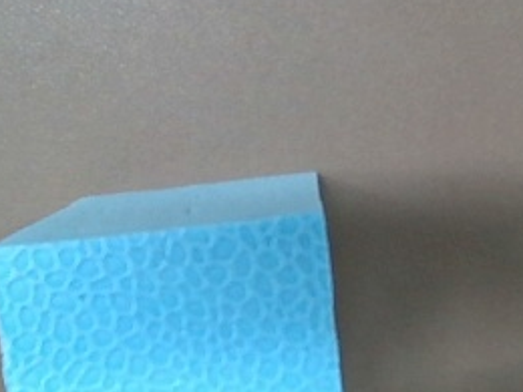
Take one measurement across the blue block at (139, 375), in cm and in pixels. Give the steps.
True size ≈ 5.7 cm
Edges: (7, 390), (337, 354)
Size in the image = √((337 − 7)² + (390 − 354)²) = 332 px
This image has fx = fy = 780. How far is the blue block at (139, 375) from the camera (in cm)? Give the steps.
Distance from the camera = focal length × true size ÷ size in the image = 780 × 5.7 ÷ 332 = 13.4 cm
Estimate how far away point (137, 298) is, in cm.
13.2
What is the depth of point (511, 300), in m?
0.194
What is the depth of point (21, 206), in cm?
19.4
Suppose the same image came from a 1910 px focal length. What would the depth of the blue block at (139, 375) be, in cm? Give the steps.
Distance from the camera = focal length × true size ÷ size in the image = 1910 × 5.7 ÷ 332 = 32.8 cm
